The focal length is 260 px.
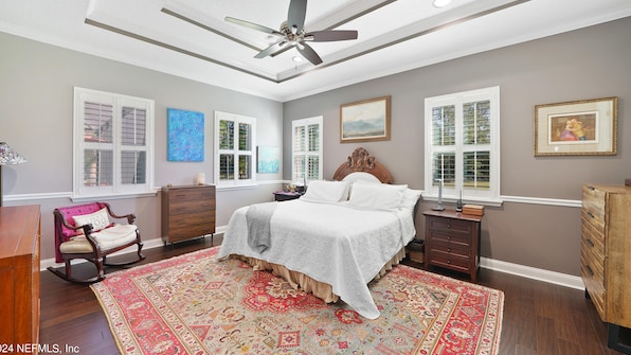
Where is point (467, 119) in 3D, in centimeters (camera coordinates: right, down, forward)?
(214, -82, 362)

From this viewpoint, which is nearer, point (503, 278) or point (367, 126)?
point (503, 278)

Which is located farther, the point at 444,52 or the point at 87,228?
the point at 444,52

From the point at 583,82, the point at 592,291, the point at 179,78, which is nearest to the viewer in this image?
the point at 592,291

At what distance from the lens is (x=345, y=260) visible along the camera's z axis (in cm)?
248

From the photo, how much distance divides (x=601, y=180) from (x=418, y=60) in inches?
105

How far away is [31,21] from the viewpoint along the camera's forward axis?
3.06m

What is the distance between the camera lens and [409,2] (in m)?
2.73

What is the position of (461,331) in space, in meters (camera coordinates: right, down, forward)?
(1.20, 1.26, 2.14)

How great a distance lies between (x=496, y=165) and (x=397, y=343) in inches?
105

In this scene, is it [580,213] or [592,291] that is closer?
[592,291]

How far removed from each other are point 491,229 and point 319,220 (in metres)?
2.36

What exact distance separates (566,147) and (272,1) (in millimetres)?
3713

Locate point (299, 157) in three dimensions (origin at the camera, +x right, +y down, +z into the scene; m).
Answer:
(-0.37, -0.47, 6.03)

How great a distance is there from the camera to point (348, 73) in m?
4.62

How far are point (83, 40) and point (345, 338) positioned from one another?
477 cm

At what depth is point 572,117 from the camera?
2889mm

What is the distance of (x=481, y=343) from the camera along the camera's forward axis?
1.98m

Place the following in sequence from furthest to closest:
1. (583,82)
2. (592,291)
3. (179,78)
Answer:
1. (179,78)
2. (583,82)
3. (592,291)

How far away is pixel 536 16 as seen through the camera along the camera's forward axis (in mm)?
2774

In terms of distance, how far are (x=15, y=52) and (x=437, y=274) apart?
5.83 meters

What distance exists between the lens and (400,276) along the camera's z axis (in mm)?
3179

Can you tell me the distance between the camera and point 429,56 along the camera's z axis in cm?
383
